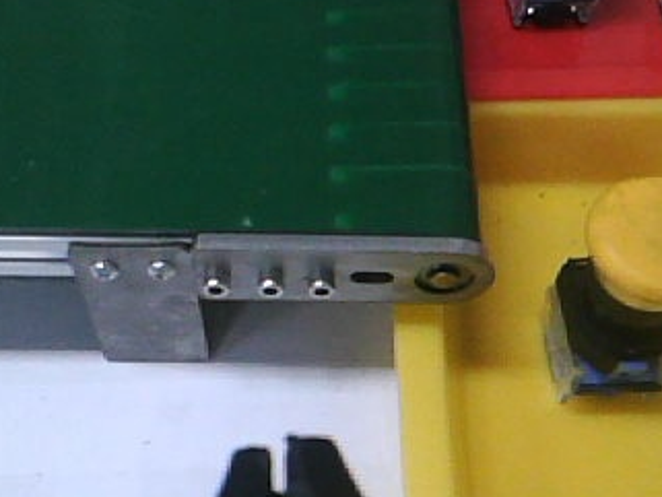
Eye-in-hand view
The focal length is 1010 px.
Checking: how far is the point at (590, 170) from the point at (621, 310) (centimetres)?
9.8 cm
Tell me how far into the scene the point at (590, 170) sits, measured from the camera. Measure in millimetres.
364 mm
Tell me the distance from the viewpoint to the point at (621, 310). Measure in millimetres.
277 mm
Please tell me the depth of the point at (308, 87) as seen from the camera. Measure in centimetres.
29.7 cm
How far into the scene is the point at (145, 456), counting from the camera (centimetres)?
31.1 cm
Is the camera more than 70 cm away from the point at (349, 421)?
no
